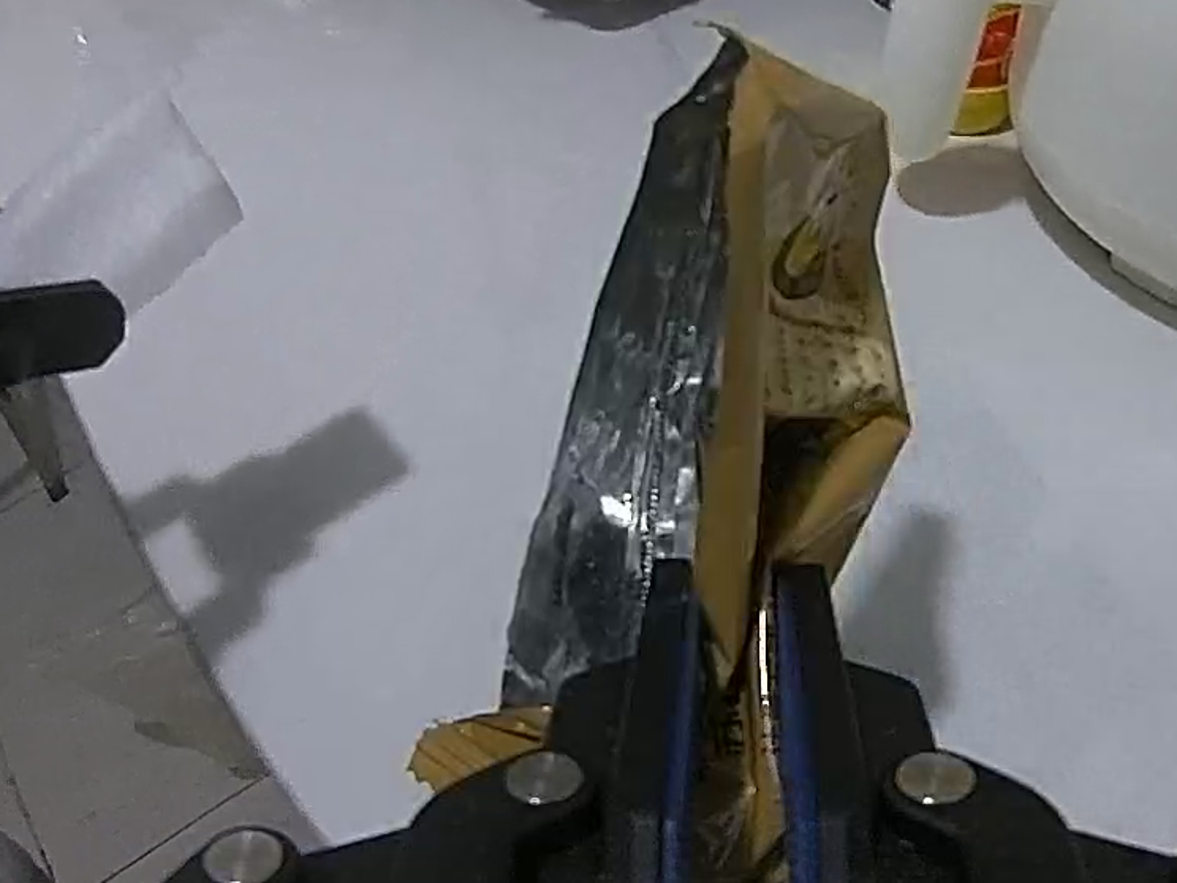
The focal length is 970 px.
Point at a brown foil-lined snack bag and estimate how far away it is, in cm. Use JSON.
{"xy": [737, 420], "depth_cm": 11.0}
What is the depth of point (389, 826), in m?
0.178
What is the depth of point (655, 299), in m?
0.124
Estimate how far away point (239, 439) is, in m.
0.258
